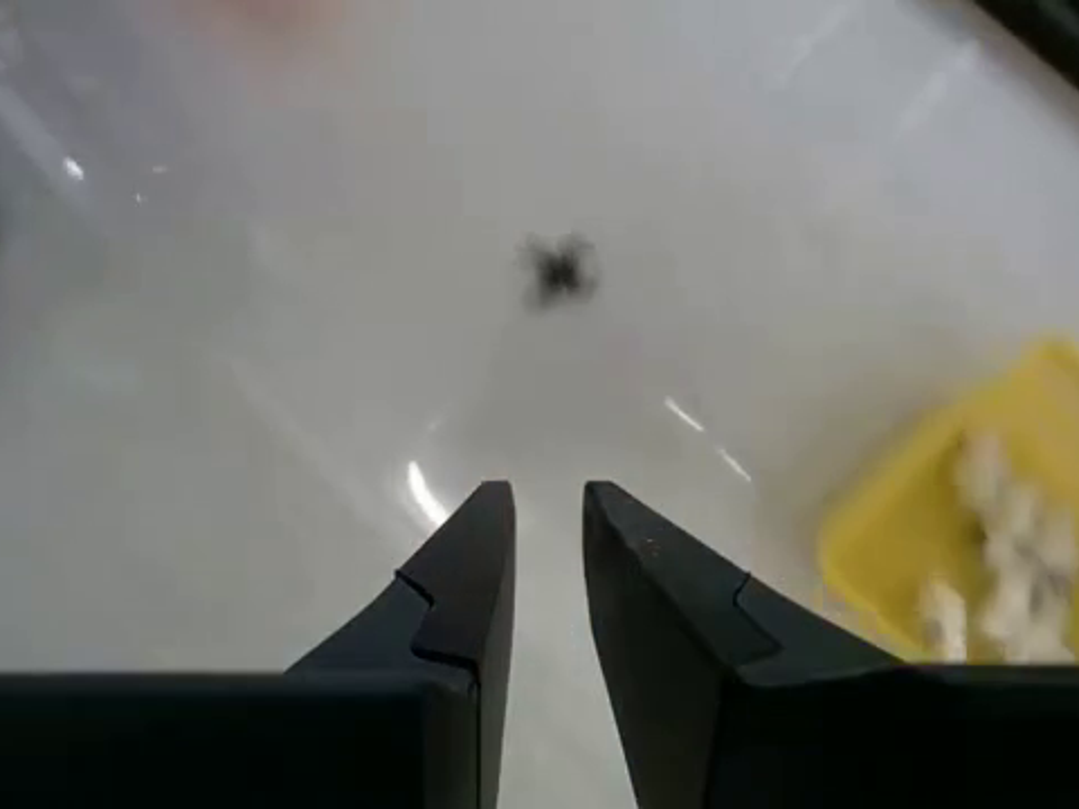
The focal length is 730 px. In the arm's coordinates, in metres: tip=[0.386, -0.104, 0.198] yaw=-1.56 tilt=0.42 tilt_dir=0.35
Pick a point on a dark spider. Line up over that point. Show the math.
Dark spider: at (556, 261)
Where the gripper would land: (589, 464)
Gap right in the picture ≈ -0.013 m
Gap up in the picture ≈ 0.085 m
Picture right, in the arm's axes = (cos(yaw), sin(yaw)) = (cos(-1.56), sin(-1.56)) = (0.011, -1.000)
Picture up, in the arm's axes = (-sin(yaw), cos(yaw)) = (1.000, 0.011)
Move = gap right × picture right + gap up × picture up = -0.013 × (0.011, -1.000) + 0.085 × (1.000, 0.011) = (0.085, 0.014) m
Goal = tip + move = (0.386, -0.104) + (0.085, 0.014) = (0.471, -0.090) m
Length of the move = √(0.085² + 0.014²) = 0.086 m
Lined up to begin with (within 0.02 m)? 0.086 ≥ 0.02, so no
